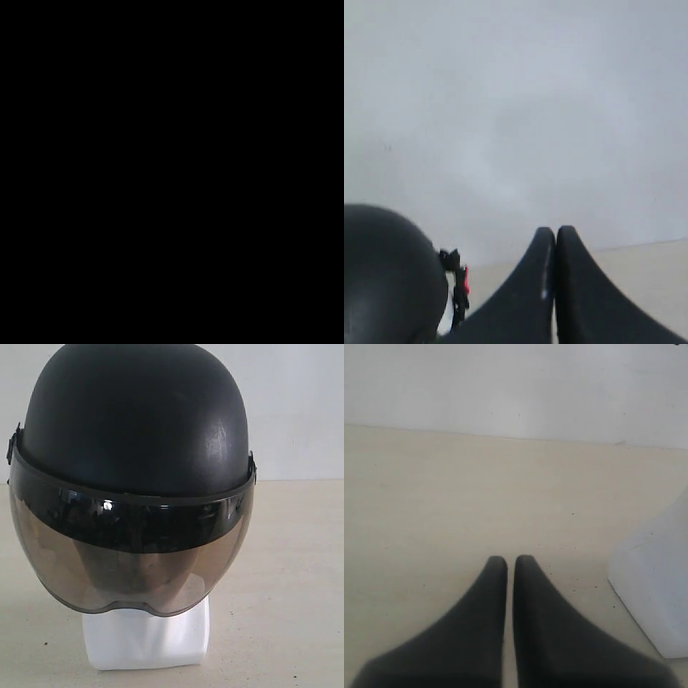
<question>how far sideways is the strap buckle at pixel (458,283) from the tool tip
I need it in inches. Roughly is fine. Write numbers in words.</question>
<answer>four inches to the left</answer>
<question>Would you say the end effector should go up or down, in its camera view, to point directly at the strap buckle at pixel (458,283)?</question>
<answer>down</answer>
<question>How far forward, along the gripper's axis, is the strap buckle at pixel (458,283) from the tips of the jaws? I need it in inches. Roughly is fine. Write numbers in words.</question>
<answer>nine inches</answer>
